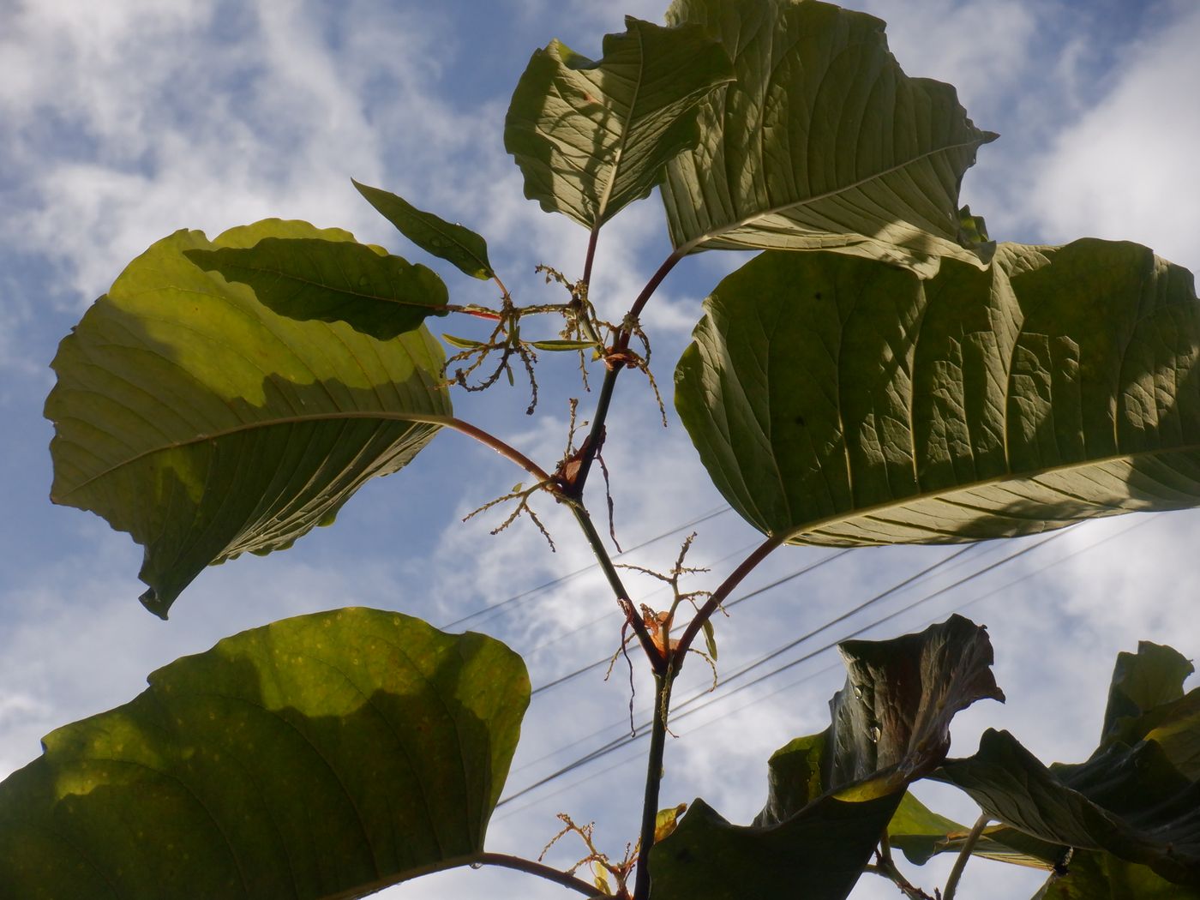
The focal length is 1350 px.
**Width of the large green leaf at pixel (225, 411) please. (Unit: m)**
0.139 meters

**How far away from the viewer does the large green leaf at pixel (225, 411) sit? (Unit: m)**
0.588 meters

